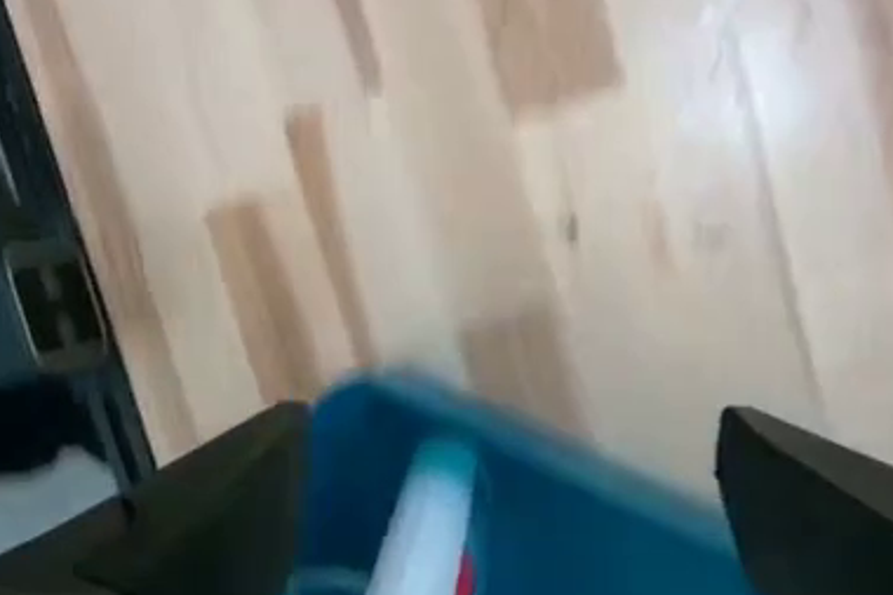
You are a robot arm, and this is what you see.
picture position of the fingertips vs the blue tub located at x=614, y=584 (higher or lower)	Higher.
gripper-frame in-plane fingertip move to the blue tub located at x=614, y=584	6.1 cm right, 16.9 cm down.
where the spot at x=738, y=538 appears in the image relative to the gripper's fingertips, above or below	Below.
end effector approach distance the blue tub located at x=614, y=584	16.6 cm.
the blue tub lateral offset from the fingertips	6.1 cm right.
